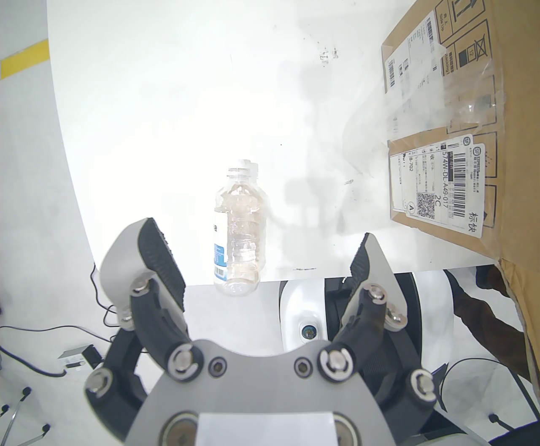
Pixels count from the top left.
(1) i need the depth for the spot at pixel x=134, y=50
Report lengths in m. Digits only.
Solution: 0.271
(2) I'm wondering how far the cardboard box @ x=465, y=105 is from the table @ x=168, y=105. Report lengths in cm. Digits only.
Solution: 33.9
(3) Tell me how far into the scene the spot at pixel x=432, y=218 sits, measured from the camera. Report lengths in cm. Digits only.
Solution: 20.9
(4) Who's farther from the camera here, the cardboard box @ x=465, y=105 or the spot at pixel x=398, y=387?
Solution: cardboard box @ x=465, y=105
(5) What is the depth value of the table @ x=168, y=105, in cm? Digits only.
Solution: 28.3
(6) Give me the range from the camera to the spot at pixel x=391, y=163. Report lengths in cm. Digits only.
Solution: 27.7
